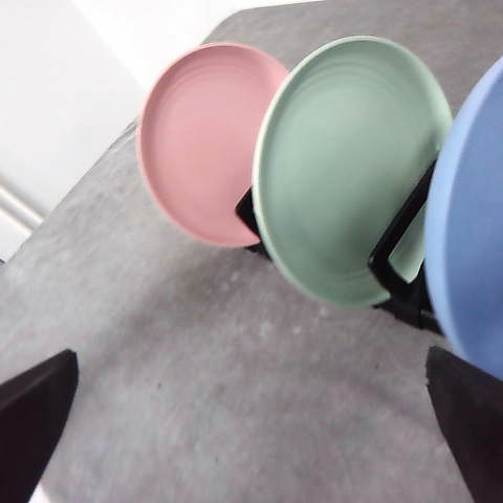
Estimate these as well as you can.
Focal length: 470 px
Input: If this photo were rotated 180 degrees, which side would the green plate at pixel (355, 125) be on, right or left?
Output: left
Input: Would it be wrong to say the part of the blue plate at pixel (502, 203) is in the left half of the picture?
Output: yes
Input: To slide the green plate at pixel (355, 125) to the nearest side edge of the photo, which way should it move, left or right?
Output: right
